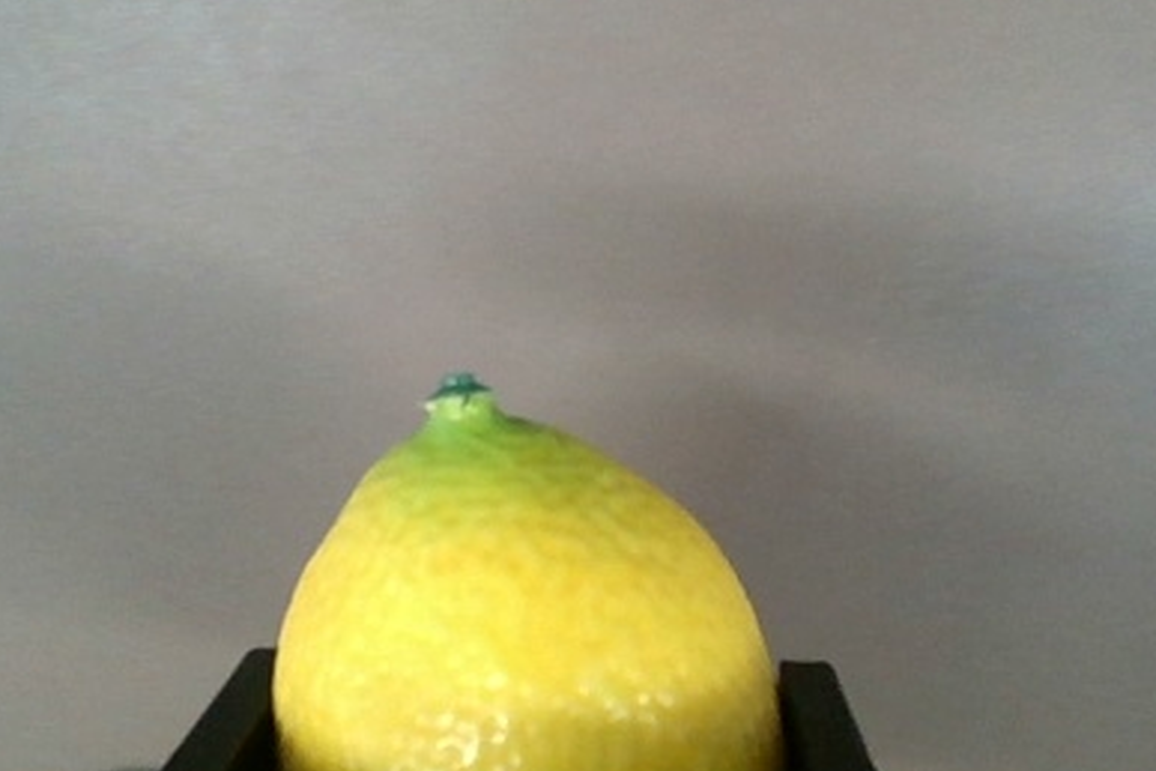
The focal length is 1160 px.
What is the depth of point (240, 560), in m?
0.270
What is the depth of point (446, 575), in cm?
12.4
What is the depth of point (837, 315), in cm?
26.9
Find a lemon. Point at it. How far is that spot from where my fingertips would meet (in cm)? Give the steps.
Where the fingertips would meet: pixel (540, 740), depth ≈ 16.4 cm
Lemon: pixel (527, 679), depth ≈ 11.7 cm
Ahead = object depth - fingertip depth = 11.7 - 16.4 = -4.7 cm
Right of the fingertips ≈ 0.2 cm
Down from the fingertips ≈ -2.4 cm
Straight-line distance = √(ahead² + right² + down²) = √((-4.7)² + 0.2² + (-2.4)²) = 5.3 cm
